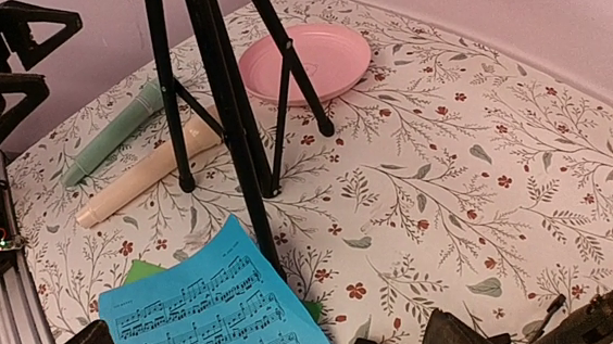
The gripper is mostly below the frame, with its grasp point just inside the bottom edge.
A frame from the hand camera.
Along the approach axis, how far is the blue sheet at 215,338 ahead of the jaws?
Something like 14.3 cm.

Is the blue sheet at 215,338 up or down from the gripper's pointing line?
Shift down.

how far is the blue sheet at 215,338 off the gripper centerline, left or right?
Just about 4.7 cm to the left.

